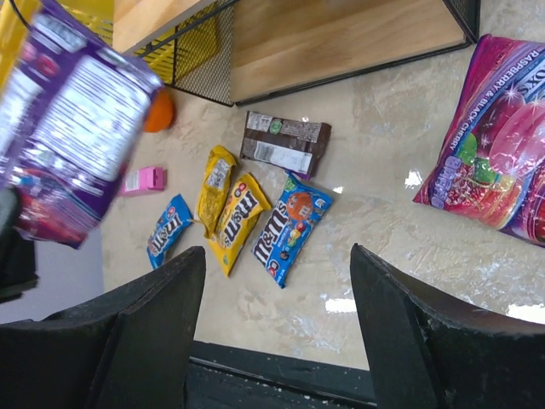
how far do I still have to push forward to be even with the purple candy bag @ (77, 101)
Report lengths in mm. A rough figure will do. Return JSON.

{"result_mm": 101}

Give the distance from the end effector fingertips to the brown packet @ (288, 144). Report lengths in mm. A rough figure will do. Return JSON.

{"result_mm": 242}

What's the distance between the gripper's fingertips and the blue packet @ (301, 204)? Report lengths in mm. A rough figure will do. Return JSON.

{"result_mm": 208}

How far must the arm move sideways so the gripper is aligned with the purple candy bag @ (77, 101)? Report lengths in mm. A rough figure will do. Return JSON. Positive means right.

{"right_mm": -125}

